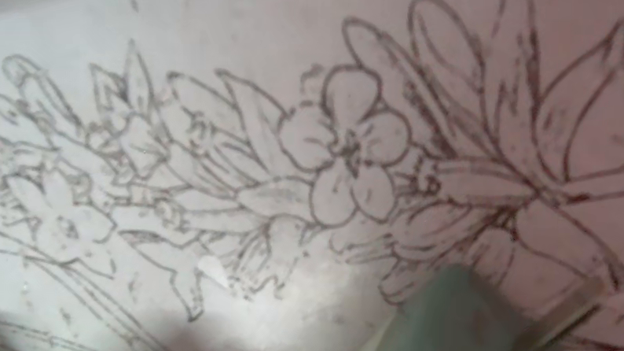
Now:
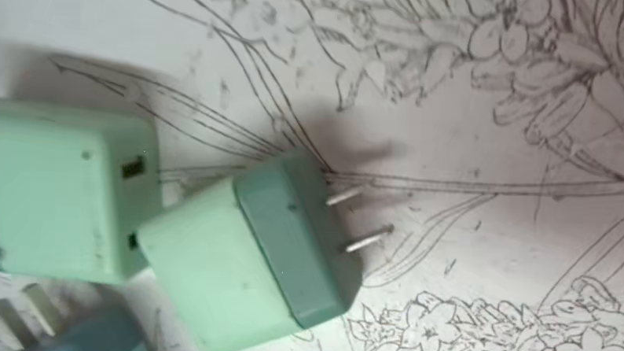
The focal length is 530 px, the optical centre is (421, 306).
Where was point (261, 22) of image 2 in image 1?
[65, 239]
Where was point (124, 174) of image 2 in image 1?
out of view
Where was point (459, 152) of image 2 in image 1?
[354, 345]
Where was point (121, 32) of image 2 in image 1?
out of view
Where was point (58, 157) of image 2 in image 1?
out of view
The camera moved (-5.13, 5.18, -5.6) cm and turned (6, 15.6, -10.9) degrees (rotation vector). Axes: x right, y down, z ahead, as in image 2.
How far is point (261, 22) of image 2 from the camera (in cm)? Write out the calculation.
Same point in image 1: (65, 239)
Lens distortion: small, but non-square pixels can throw off triangulation
Depth by eye ≈ 14.0 cm
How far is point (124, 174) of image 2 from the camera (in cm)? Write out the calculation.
Same point in image 1: out of view, so can't triangulate
Depth by eye ≈ 14.0 cm
